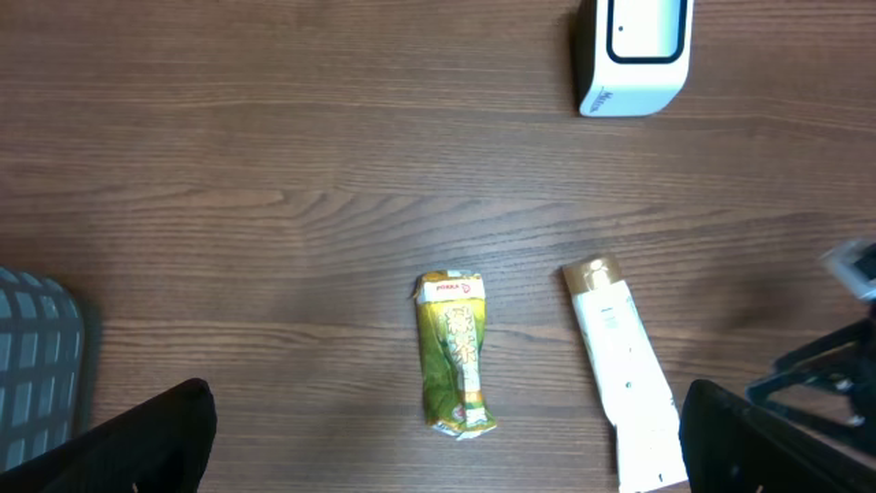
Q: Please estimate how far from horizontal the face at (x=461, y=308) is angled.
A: 15 deg
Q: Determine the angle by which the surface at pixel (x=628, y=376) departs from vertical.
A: 78 deg
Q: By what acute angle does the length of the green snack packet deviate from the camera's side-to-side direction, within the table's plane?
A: 88 deg
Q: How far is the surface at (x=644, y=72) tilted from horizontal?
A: 20 deg
